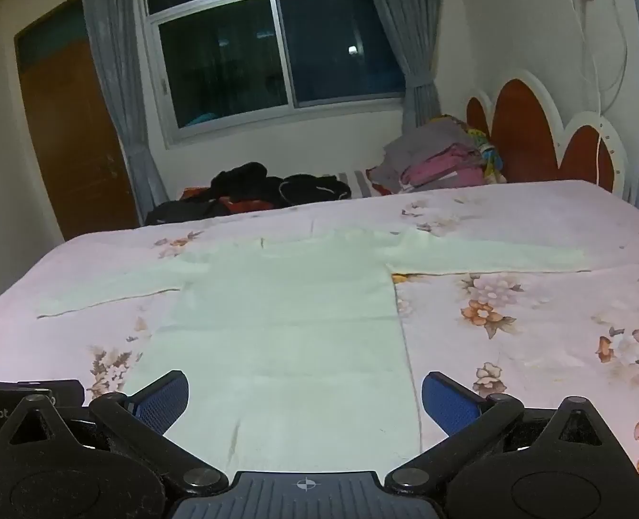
**Which of the spot at pixel (395, 133) or the spot at pixel (240, 259) is the shorter distance from the camera? Answer in a sentence.**
Between the spot at pixel (395, 133) and the spot at pixel (240, 259), the one that comes first in depth is the spot at pixel (240, 259).

**what's the real distance the spot at pixel (419, 124) to the spot at pixel (123, 30)
Answer in a sentence.**
From the spot at pixel (419, 124) to the spot at pixel (123, 30) it is 2.09 metres.

**What's the distance to the spot at pixel (451, 129) from the camera position? Answer in a sentence.**
In camera coordinates, the spot at pixel (451, 129) has a depth of 1.80 metres.

**Can you tell how far the spot at pixel (419, 124) is from the camera? Answer in a sentence.**
The spot at pixel (419, 124) has a depth from the camera of 2.16 metres.

**Find the distance between the spot at pixel (407, 189) and the spot at pixel (451, 129). Answer in a sentence.**
The 3D distance between the spot at pixel (407, 189) and the spot at pixel (451, 129) comes to 0.49 metres.

